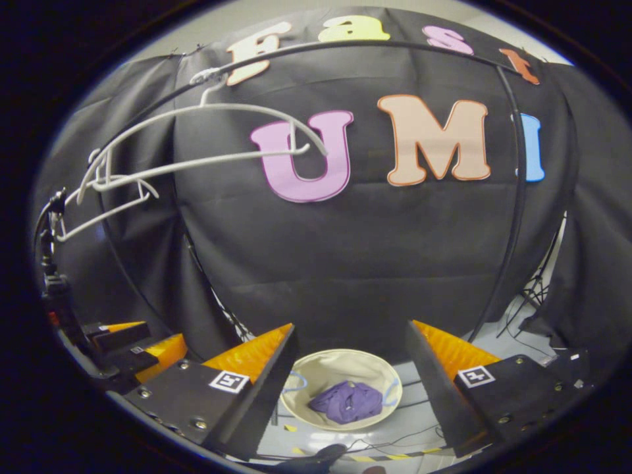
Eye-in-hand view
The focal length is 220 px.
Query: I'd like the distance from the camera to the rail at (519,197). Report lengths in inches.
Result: 8.3 in
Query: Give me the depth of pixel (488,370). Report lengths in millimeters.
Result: 51 mm
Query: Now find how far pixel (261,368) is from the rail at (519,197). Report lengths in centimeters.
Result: 40.5 cm
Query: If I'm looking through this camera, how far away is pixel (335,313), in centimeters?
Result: 75.0 cm
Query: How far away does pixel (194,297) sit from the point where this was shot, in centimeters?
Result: 64.4 cm
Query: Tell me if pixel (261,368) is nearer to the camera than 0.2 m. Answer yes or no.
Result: Yes
